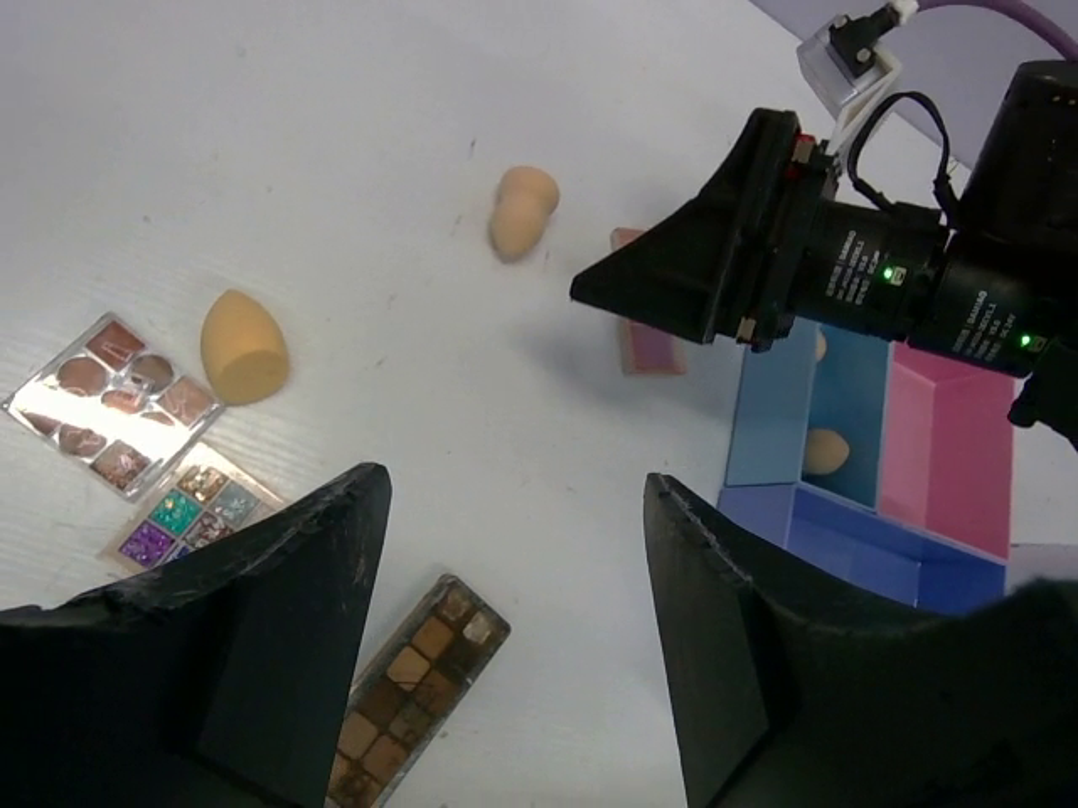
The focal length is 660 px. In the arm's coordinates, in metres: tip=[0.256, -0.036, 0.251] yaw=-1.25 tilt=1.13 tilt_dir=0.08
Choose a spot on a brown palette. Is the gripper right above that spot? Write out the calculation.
Brown palette: at (413, 675)
Where the gripper would land: (331, 515)
Error right in the image ~ 0.049 m
Error up in the image ~ -0.087 m
Image right, in the arm's axes = (cos(yaw), sin(yaw)) = (cos(-1.25), sin(-1.25)) = (0.315, -0.949)
Image up, in the arm's axes = (-sin(yaw), cos(yaw)) = (0.949, 0.315)
Move = error right * image right + error up * image up = 0.049 * (0.315, -0.949) + (-0.087) * (0.949, 0.315) = (-0.067, -0.074) m
Target = tip + move = (0.256, -0.036) + (-0.067, -0.074) = (0.189, -0.110) m
Length of the move = sqrt((-0.067)**2 + (-0.074)**2) = 0.100 m
Lined up (within 0.02 m)? 0.100 >= 0.02, so no
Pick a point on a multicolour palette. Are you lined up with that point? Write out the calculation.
Multicolour palette: at (187, 510)
Where the gripper would land: (331, 515)
Error right in the image ~ -0.071 m
Error up in the image ~ 0.000 m
Image right, in the arm's axes = (cos(yaw), sin(yaw)) = (cos(-1.25), sin(-1.25)) = (0.315, -0.949)
Image up, in the arm's axes = (-sin(yaw), cos(yaw)) = (0.949, 0.315)
Move = error right * image right + error up * image up = -0.071 * (0.315, -0.949) + 0.000 * (0.949, 0.315) = (-0.022, 0.067) m
Target = tip + move = (0.256, -0.036) + (-0.022, 0.067) = (0.234, 0.031) m
Length of the move = sqrt((-0.022)**2 + 0.067**2) = 0.071 m
Lined up (within 0.02 m)? 0.071 >= 0.02, so no
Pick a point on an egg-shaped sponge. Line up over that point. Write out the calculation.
Egg-shaped sponge: at (245, 349)
Where the gripper would land: (331, 515)
Error right in the image ~ -0.053 m
Error up in the image ~ 0.076 m
Image right, in the arm's axes = (cos(yaw), sin(yaw)) = (cos(-1.25), sin(-1.25)) = (0.315, -0.949)
Image up, in the arm's axes = (-sin(yaw), cos(yaw)) = (0.949, 0.315)
Move = error right * image right + error up * image up = -0.053 * (0.315, -0.949) + 0.076 * (0.949, 0.315) = (0.055, 0.074) m
Target = tip + move = (0.256, -0.036) + (0.055, 0.074) = (0.311, 0.038) m
Length of the move = sqrt(0.055**2 + 0.074**2) = 0.092 m
Lined up before moving (within 0.02 m)? 0.092 >= 0.02, so no
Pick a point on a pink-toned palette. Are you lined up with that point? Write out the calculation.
Pink-toned palette: at (110, 406)
Where the gripper would land: (331, 515)
Error right in the image ~ -0.109 m
Error up in the image ~ 0.049 m
Image right, in the arm's axes = (cos(yaw), sin(yaw)) = (cos(-1.25), sin(-1.25)) = (0.315, -0.949)
Image up, in the arm's axes = (-sin(yaw), cos(yaw)) = (0.949, 0.315)
Move = error right * image right + error up * image up = -0.109 * (0.315, -0.949) + 0.049 * (0.949, 0.315) = (0.012, 0.119) m
Target = tip + move = (0.256, -0.036) + (0.012, 0.119) = (0.268, 0.083) m
Length of the move = sqrt(0.012**2 + 0.119**2) = 0.120 m
Lined up (within 0.02 m)? 0.120 >= 0.02, so no
